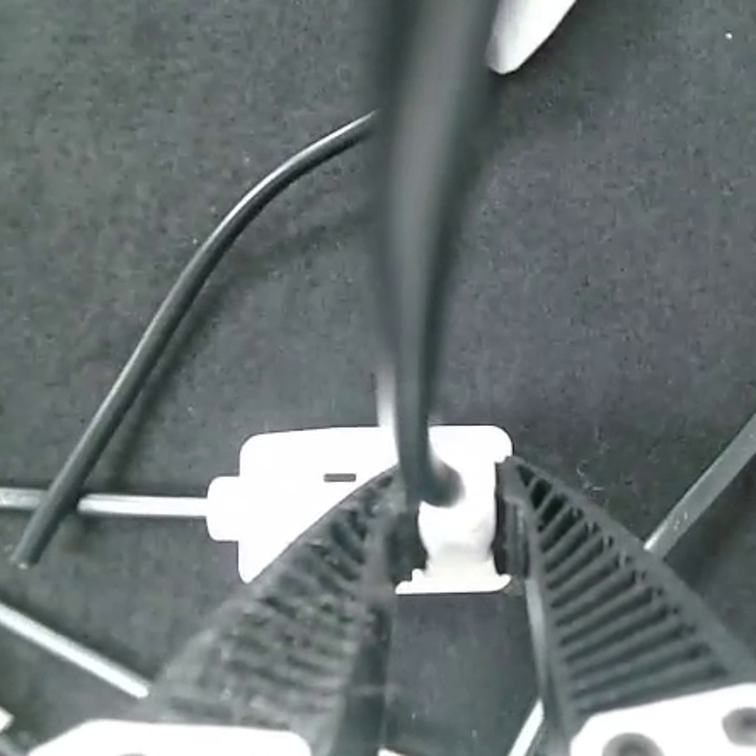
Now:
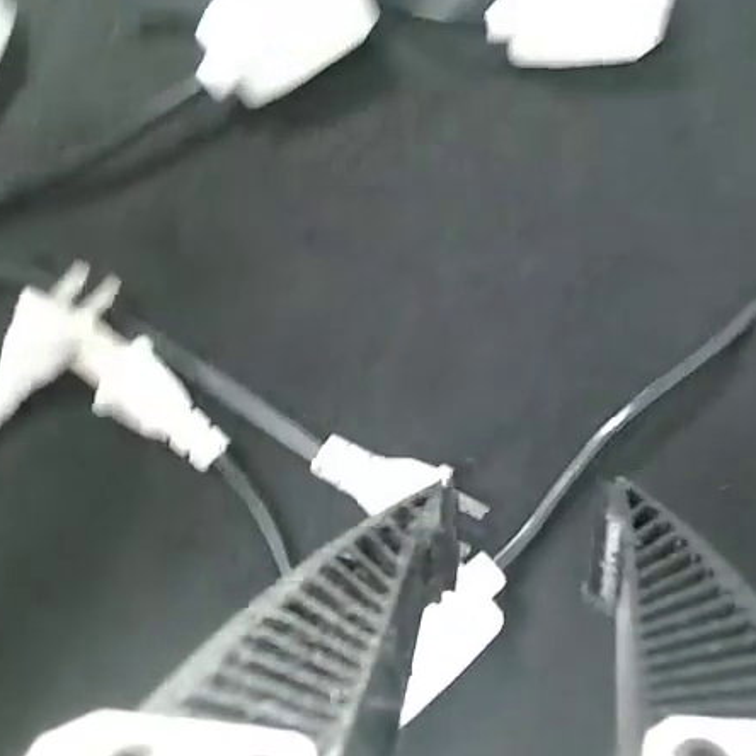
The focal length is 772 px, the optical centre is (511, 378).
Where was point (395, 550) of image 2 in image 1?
on the gripper
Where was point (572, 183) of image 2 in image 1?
[543, 216]
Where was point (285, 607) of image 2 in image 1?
on the gripper
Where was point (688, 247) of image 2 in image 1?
[733, 306]
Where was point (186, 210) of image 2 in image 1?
out of view
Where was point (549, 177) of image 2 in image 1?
[505, 211]
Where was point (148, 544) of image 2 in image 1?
out of view
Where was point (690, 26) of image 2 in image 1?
out of view
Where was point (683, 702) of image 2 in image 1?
on the gripper
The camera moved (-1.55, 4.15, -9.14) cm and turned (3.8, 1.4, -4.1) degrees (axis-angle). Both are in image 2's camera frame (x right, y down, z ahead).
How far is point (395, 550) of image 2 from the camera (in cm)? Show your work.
In image 1: it moves with the camera, so can't triangulate
Depth by eye ~ 11.1 cm
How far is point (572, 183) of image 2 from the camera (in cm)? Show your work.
In image 1: (543, 216)
Lens distortion: small
Without the rotation = (543, 216) rotated by (-3.8, -1.4, 4.1) degrees = (533, 271)
Disparity in y = 271 - 183 = 88 px
Pixels from centre = 271 - 378 = -107 px
Depth = (focal length * move down - pixels from centre * move ahead) / disparity = (772 * 4.15 - (-107) * (-9.14)) / 88 = (3203.8 - 977.98) / 88 = 2225.82 / 88 = 25.3 cm
